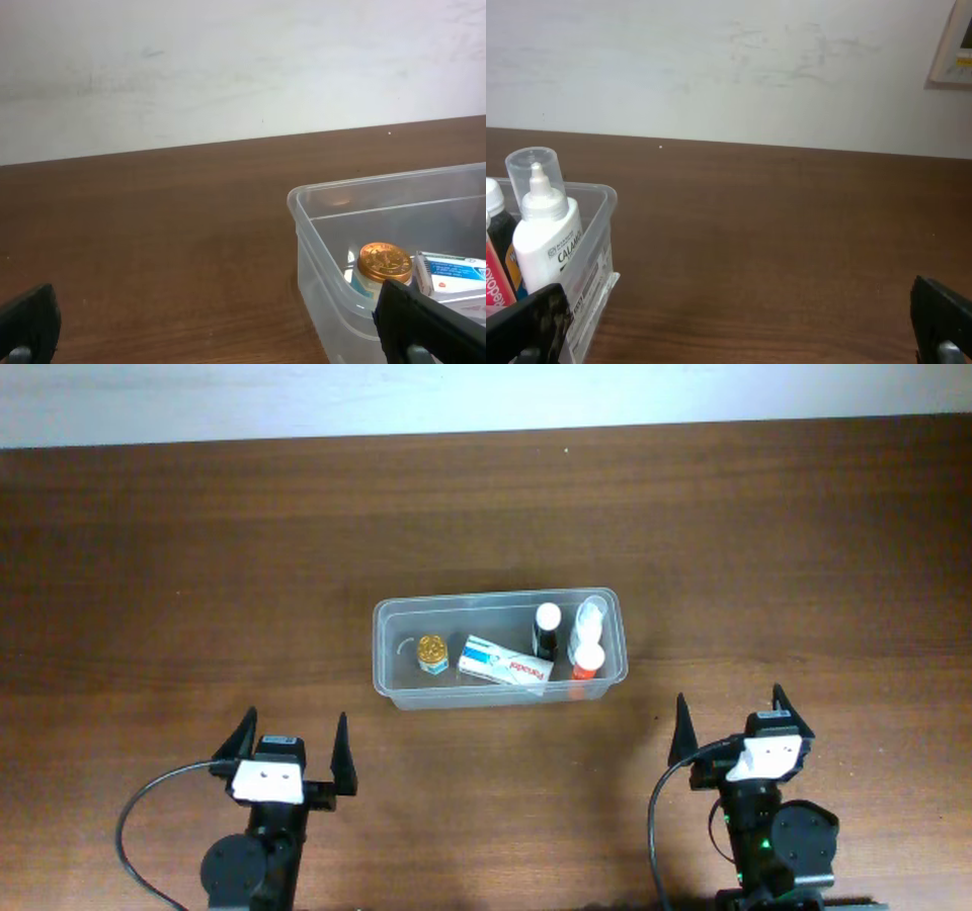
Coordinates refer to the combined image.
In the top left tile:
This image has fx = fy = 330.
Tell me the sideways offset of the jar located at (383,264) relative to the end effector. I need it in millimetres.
It comes to 129 millimetres to the right.
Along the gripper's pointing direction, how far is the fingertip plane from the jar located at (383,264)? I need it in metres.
Around 0.133 metres forward.
